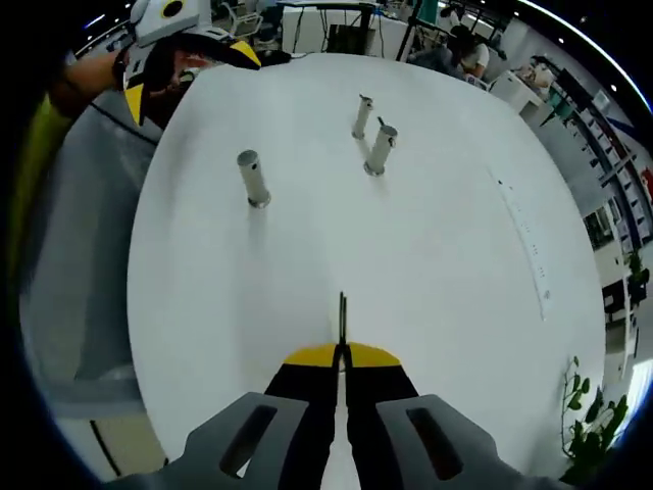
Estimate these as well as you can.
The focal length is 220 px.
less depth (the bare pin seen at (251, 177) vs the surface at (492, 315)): the bare pin seen at (251, 177)
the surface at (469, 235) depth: 244mm
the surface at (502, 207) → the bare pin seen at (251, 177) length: 366mm
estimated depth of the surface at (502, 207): 278mm
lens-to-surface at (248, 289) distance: 187mm
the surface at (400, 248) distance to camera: 223mm
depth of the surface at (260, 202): 214mm
